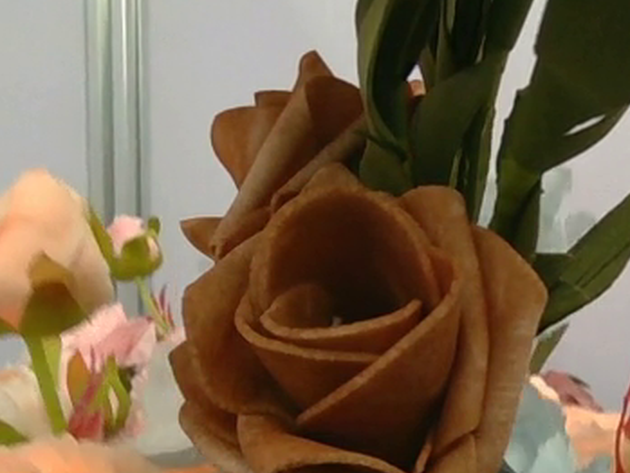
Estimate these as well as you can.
<question>Less than 6.9 inches between the lens and the point at column 401, row 183?</question>
<answer>Yes</answer>
<question>Less than 5.8 inches between the lens and the point at column 555, row 127?</question>
<answer>Yes</answer>
<question>Less than 7.2 inches between the lens and the point at column 360, row 374?</question>
<answer>Yes</answer>
<question>Less than 7.2 inches between the lens and the point at column 432, row 157?</question>
<answer>Yes</answer>
<question>Less than 6 inches between the lens and the point at column 340, row 221?</question>
<answer>Yes</answer>
<question>Less than 2 inches between the lens and the point at column 53, row 248?</question>
<answer>No</answer>
<question>How much distance separates the camera from the point at column 101, row 116?</question>
<answer>22.1 inches</answer>
<question>I'm wondering how far the point at column 53, row 248 is from the point at column 360, row 374.</question>
<answer>3.0 inches</answer>
